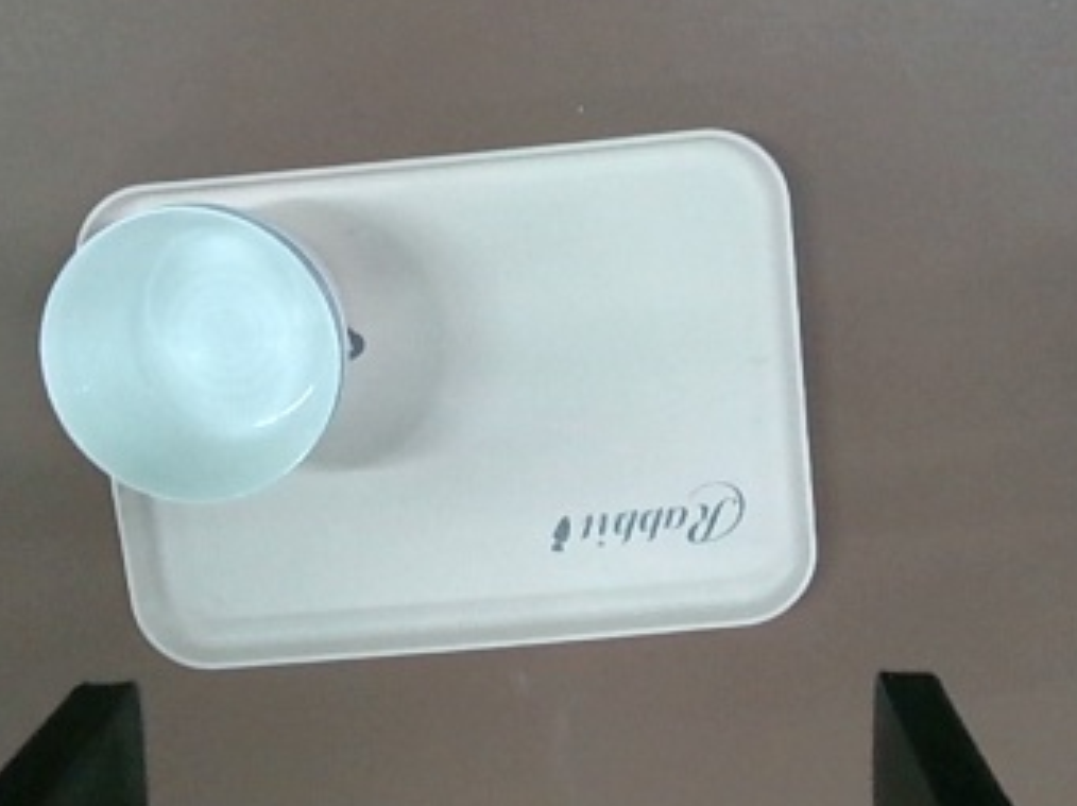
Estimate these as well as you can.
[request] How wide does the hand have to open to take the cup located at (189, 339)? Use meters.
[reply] 0.120 m.
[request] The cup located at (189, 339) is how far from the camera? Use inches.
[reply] 20.8 in.
